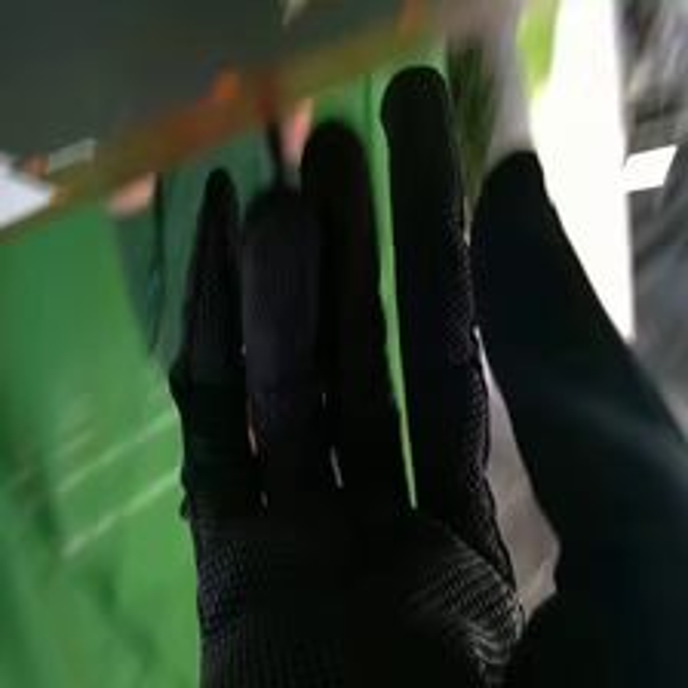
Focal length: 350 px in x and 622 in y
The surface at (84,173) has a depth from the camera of 0.230m.
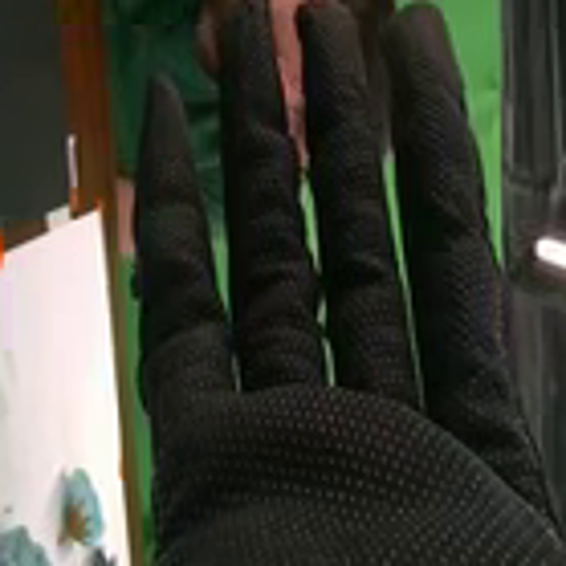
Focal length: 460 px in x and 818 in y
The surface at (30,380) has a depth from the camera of 0.307m.
